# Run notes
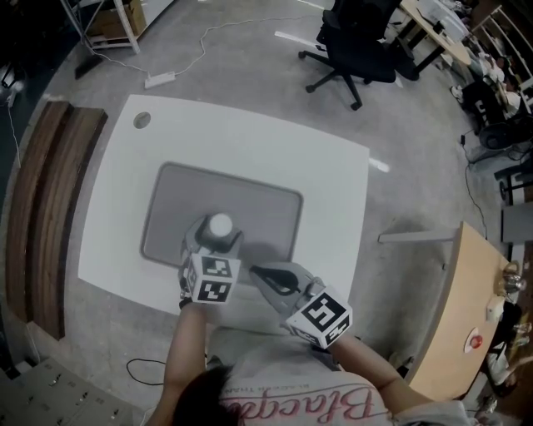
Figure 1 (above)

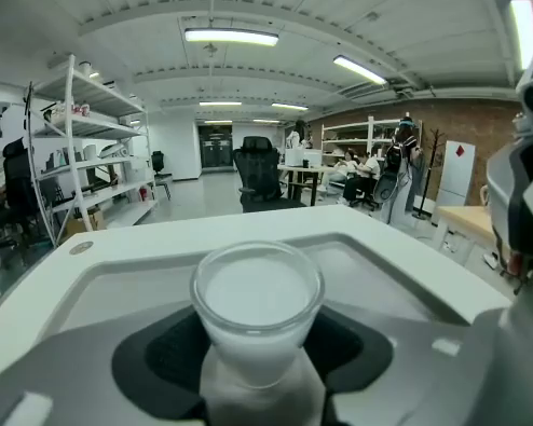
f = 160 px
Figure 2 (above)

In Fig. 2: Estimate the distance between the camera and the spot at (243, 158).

1.43 metres

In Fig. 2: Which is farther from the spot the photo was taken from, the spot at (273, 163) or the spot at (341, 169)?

the spot at (341, 169)

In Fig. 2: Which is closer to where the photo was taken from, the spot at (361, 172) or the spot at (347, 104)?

the spot at (361, 172)

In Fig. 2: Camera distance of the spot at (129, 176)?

2.16 metres

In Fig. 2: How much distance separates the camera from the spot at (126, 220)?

1.74 metres

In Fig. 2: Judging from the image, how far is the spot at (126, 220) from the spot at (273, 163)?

2.00 metres

